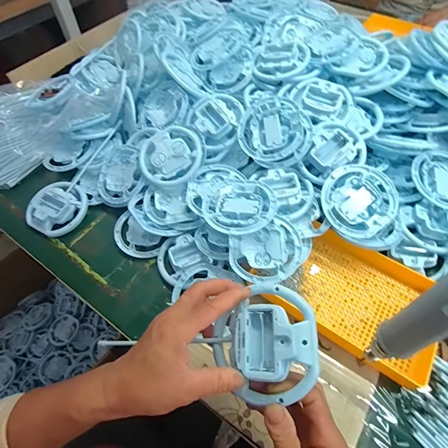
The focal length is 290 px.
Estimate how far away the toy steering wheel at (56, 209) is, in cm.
51.7
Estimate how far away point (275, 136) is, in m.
0.46
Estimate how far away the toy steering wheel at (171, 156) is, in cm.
49.5
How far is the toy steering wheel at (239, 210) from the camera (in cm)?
43.0
